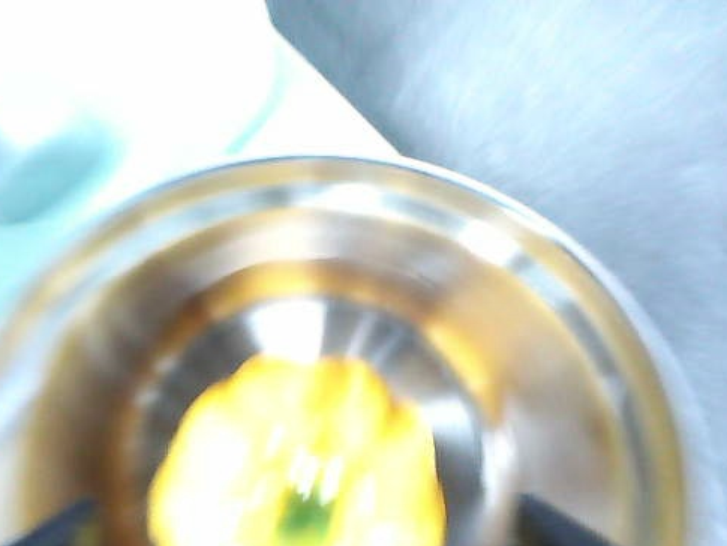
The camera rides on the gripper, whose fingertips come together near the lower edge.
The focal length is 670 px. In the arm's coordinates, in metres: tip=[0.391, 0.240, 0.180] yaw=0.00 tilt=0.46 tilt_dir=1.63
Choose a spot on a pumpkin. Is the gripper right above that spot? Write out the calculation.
Pumpkin: pixel (293, 512)
Spot straight below the gripper: (309, 493)
Gap right in the picture ≈ -0.004 m
Gap up in the picture ≈ -0.005 m
Picture right, in the arm's axes = (cos(yaw), sin(yaw)) = (cos(0.00), sin(0.00)) = (1.000, 0.000)
Picture up, in the arm's axes = (-sin(yaw), cos(yaw)) = (0.000, 1.000)
Move = gap right × picture right + gap up × picture up = -0.004 × (1.000, 0.000) + (-0.005) × (0.000, 1.000) = (-0.004, -0.005) m
Goal = tip + move = (0.391, 0.240) + (-0.004, -0.005) = (0.387, 0.235) m
Distance to move = √((-0.004)² + (-0.005)²) = 0.006 m
Lined up (within 0.02 m)? 0.006 < 0.02, so yes
